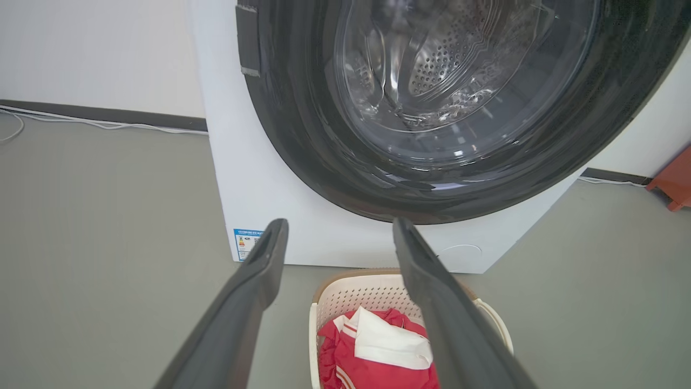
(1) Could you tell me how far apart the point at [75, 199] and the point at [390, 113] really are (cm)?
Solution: The actual distance between the point at [75, 199] and the point at [390, 113] is close to 79cm.
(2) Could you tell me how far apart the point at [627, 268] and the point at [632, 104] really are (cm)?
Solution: The actual distance between the point at [627, 268] and the point at [632, 104] is close to 77cm.
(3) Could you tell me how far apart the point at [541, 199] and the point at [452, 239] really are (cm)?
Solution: The actual distance between the point at [541, 199] and the point at [452, 239] is close to 17cm.
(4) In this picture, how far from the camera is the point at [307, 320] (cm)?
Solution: Relative to the camera, the point at [307, 320] sits at a depth of 51cm.
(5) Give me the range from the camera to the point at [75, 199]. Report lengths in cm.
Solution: The camera is separated from the point at [75, 199] by 63cm.
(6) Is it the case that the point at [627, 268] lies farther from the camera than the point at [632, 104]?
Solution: Yes
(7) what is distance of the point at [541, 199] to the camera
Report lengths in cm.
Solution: The point at [541, 199] sits 46cm from the camera.
